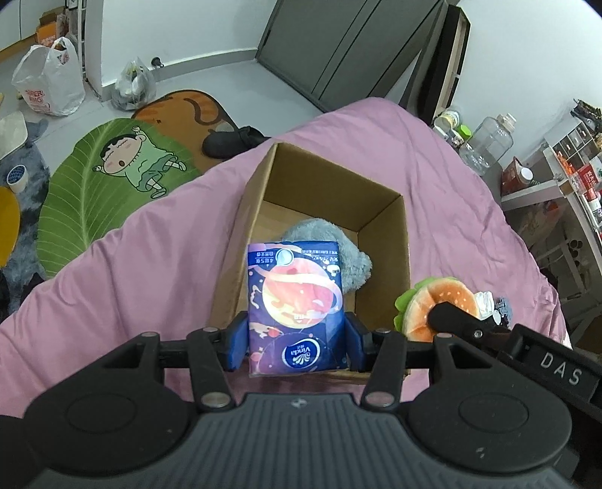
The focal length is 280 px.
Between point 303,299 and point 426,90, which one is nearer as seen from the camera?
point 303,299

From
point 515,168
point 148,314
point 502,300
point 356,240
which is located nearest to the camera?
point 148,314

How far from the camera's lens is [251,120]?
1087 millimetres

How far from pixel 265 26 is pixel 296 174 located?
144.7 centimetres

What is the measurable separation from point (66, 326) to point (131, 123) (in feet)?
3.08

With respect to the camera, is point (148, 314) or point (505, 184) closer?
point (148, 314)

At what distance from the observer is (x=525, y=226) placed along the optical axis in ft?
2.64

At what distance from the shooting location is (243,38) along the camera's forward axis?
114.2 cm

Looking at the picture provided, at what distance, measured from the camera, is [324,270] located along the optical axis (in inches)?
5.56

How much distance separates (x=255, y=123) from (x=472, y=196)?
895 millimetres

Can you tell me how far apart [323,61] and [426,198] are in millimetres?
1077

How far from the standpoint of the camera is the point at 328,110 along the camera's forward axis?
1.29 meters

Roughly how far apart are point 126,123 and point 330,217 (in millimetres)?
940

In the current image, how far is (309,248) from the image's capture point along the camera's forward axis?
0.14 meters

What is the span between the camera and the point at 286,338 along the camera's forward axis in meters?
0.13

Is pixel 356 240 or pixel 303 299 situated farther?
pixel 356 240

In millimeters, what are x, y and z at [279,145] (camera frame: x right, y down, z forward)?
(-18, -103, 257)

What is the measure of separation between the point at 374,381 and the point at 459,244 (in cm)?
47.0

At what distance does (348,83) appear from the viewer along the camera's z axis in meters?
1.14

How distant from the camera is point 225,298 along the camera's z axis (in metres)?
0.20

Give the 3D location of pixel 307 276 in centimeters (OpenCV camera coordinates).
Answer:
(0.4, 1.2, 13.9)

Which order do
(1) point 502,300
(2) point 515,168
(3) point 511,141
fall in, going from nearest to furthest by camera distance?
(1) point 502,300, (3) point 511,141, (2) point 515,168

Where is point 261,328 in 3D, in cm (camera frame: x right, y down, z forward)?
(-1.7, 3.6, 12.9)
